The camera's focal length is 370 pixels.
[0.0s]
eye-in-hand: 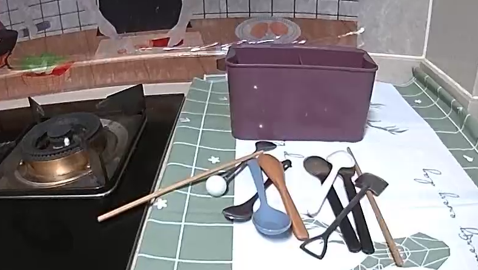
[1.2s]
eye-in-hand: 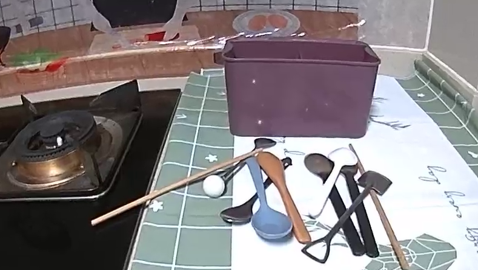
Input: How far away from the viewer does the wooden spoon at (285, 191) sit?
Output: 37.7 cm
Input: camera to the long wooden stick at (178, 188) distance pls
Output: 38.7 cm
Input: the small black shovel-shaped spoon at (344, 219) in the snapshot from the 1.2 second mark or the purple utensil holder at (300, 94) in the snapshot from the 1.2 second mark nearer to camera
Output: The small black shovel-shaped spoon
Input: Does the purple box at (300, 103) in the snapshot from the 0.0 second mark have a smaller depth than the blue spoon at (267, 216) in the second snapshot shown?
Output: No
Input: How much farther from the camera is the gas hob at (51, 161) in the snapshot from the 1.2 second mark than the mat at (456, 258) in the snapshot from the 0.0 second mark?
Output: 8.8 cm
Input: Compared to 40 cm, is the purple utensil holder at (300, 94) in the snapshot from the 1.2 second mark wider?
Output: No
